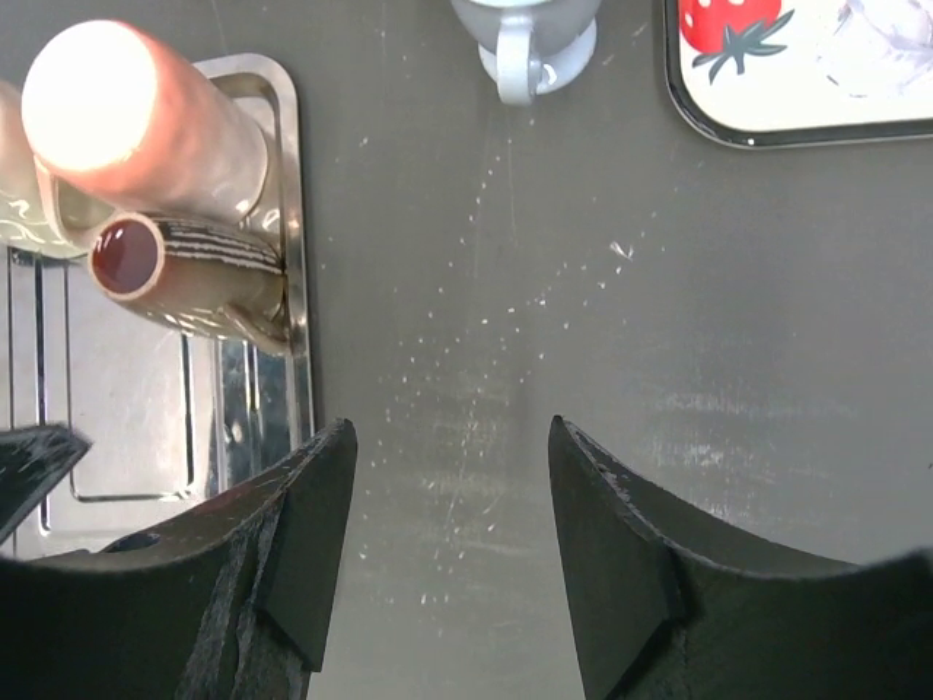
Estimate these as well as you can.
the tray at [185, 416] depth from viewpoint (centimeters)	34.7
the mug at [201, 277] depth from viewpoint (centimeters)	27.6
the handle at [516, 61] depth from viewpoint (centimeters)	23.5
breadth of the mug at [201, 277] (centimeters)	5.7
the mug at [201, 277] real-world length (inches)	3.9
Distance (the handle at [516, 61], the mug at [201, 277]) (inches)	6.9
